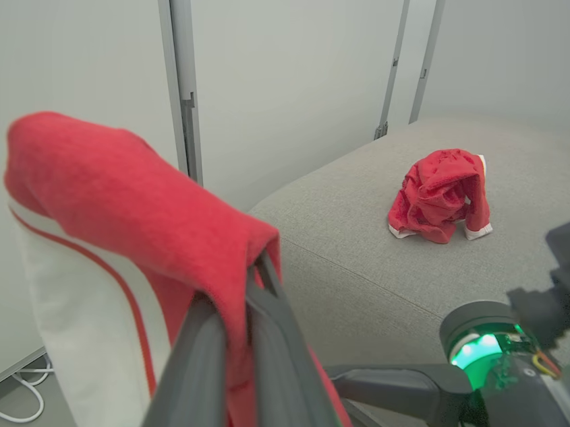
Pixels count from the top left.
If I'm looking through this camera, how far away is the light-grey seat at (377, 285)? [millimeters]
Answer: 439 millimeters
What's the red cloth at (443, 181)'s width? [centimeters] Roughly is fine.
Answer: 12 centimeters
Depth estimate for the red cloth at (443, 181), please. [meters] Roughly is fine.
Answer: 0.43 meters
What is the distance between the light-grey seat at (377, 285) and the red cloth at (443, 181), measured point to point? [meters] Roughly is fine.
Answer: 0.16 meters
